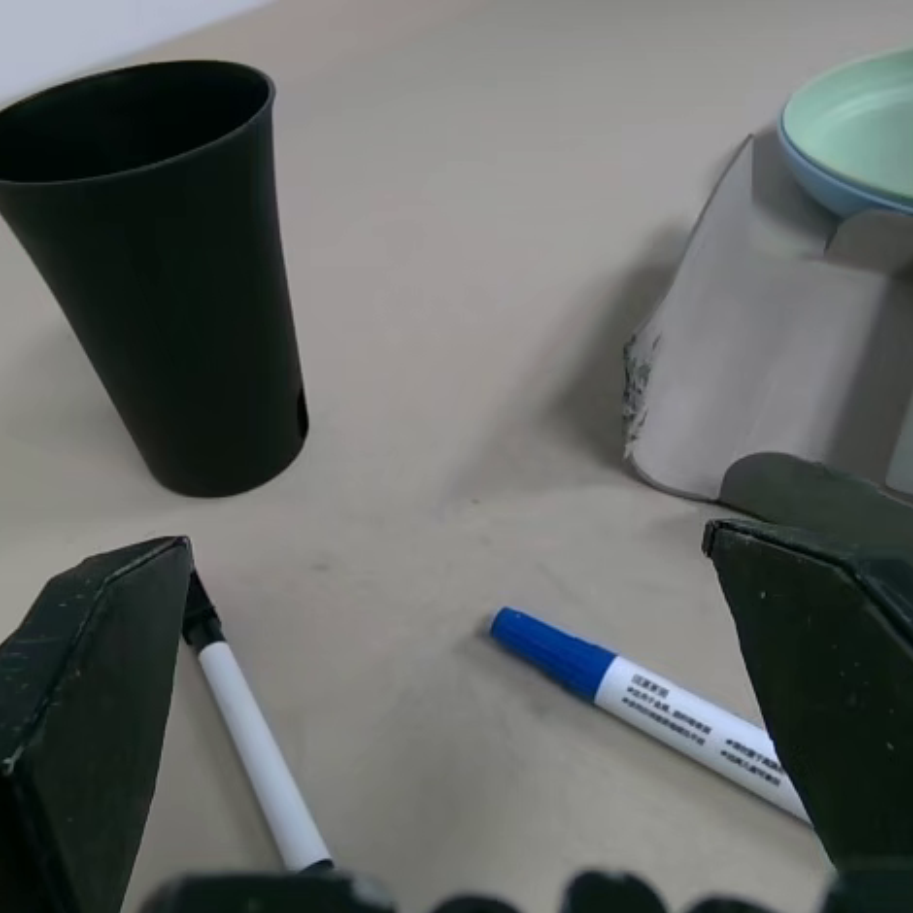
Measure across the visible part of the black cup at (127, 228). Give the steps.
True size ≈ 11.0 cm
Edges: (112, 73), (152, 473)
Size in pixels = √((152 - 112)² + (473 - 73)²) = 402 px
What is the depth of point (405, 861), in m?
0.151
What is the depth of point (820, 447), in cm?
21.2
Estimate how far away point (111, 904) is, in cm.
7.1
